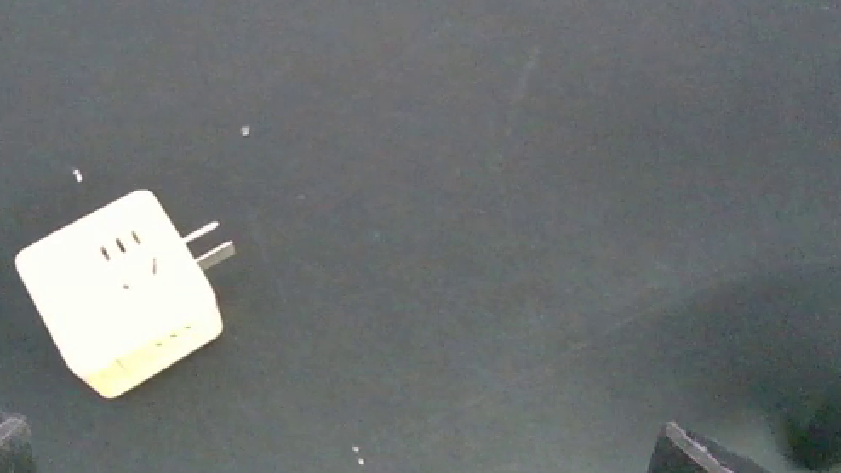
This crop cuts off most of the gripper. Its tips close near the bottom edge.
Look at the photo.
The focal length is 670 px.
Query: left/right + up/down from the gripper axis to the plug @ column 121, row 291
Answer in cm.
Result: Left: 8.3 cm, down: 5.3 cm.
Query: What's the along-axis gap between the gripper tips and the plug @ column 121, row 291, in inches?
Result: 5.5 in.
